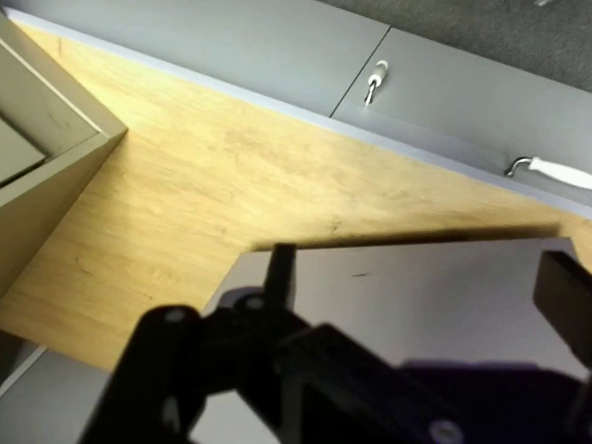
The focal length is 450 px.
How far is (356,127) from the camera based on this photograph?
552 millimetres

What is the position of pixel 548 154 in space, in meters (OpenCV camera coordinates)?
(0.398, -0.106, 0.691)

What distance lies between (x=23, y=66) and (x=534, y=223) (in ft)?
2.135

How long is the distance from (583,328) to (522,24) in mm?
1575

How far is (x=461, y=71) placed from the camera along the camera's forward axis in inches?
39.38

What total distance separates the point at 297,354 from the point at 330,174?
19.46 inches

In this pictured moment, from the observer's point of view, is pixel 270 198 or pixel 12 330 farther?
pixel 12 330

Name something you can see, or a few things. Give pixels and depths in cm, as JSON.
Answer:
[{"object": "white handle", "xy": [570, 175], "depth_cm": 57.8}]

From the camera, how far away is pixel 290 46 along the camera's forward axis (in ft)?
2.671

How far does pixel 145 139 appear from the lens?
0.631 meters

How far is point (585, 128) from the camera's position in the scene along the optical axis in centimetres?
87.3

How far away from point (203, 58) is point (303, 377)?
633 mm

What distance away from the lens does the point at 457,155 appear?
0.593m

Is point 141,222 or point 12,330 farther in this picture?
point 12,330

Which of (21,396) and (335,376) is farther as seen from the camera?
(21,396)

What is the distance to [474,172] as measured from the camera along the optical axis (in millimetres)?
532

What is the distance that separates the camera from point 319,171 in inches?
22.79

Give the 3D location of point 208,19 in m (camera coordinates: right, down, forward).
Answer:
(-0.155, -0.362, 0.820)
